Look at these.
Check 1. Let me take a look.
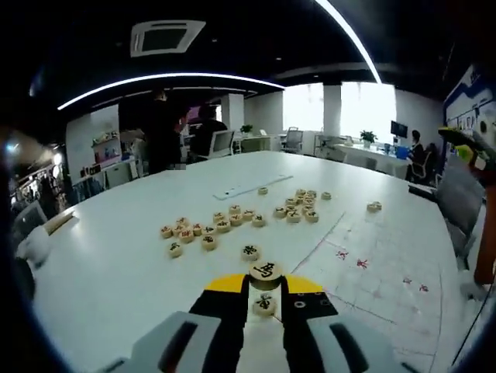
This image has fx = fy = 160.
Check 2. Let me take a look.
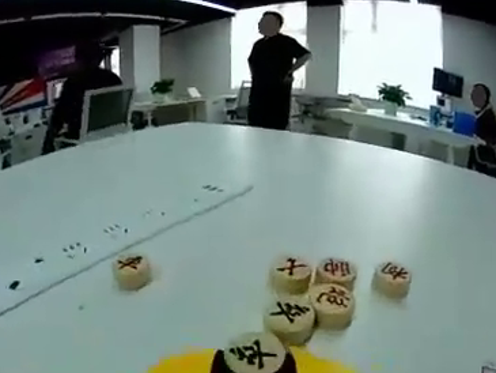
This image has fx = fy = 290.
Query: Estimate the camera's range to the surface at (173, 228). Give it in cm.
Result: 24.9 cm
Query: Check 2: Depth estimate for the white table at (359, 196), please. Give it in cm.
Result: 32.4 cm
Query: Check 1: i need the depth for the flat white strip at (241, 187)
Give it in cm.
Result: 49.9 cm
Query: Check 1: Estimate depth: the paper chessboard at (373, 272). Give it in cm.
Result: 17.7 cm
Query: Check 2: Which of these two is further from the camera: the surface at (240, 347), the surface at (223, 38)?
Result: the surface at (223, 38)
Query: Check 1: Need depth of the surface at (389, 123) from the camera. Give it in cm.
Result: 292.6 cm
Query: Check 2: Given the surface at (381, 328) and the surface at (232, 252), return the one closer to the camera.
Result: the surface at (381, 328)
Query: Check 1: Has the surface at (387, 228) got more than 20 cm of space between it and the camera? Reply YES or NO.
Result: YES
